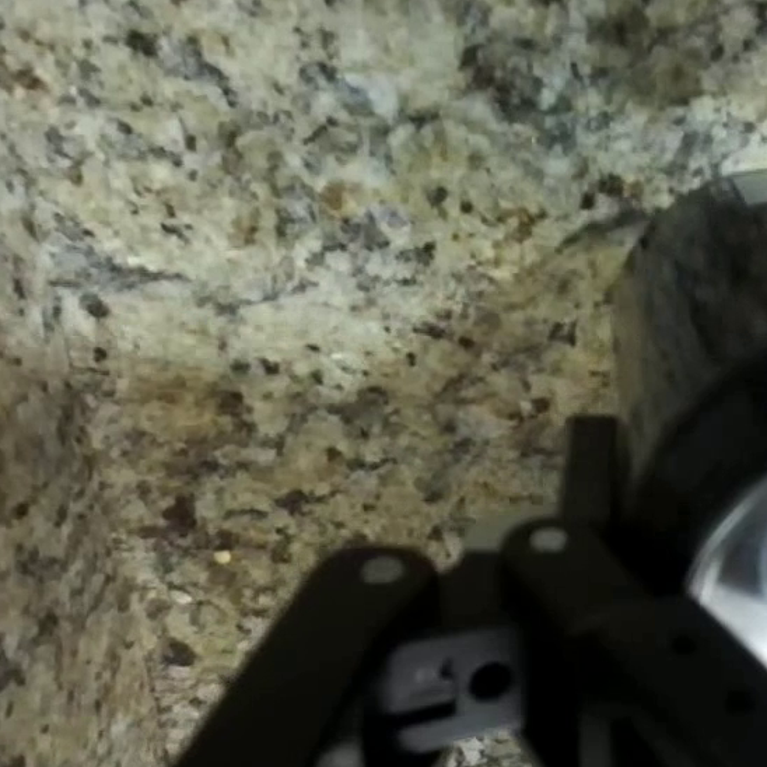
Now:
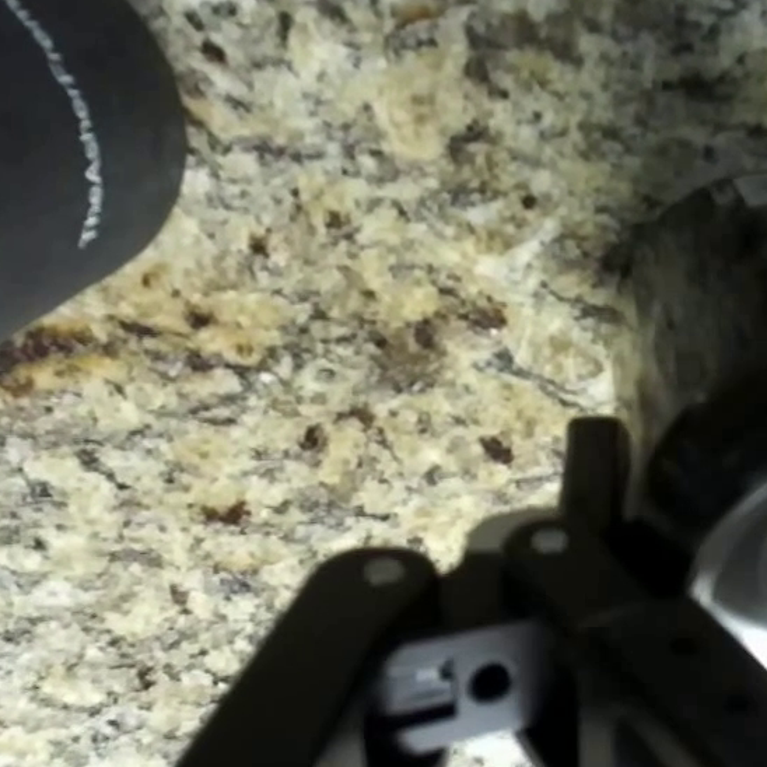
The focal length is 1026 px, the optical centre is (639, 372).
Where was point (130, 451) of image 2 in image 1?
out of view
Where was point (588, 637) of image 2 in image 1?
on the gripper
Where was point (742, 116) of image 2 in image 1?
out of view
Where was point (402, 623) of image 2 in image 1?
on the gripper
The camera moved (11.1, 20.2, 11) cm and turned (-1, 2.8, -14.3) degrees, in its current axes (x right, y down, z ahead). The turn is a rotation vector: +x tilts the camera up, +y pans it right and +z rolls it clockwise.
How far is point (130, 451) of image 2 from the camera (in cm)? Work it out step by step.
Match in image 1: out of view, so can't triangulate
Estimated depth ≈ 23.2 cm
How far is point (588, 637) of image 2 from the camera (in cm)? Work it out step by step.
Match in image 1: it moves with the camera, so can't triangulate
Estimated depth ≈ 9.7 cm
